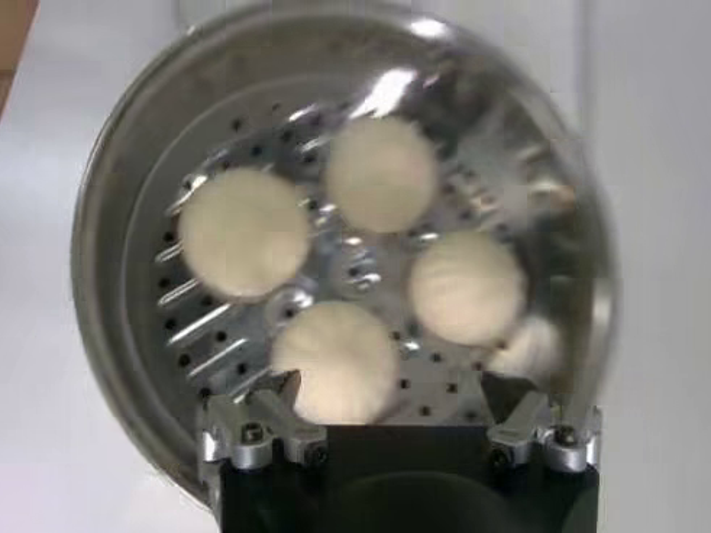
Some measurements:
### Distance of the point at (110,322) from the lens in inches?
9.4

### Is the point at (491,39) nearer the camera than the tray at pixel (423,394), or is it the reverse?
tray at pixel (423,394)

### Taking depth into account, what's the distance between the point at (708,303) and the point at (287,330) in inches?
17.7

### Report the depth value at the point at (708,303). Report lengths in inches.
18.6

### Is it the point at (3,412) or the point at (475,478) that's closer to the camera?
point at (475,478)

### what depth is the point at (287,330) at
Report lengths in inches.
10.8

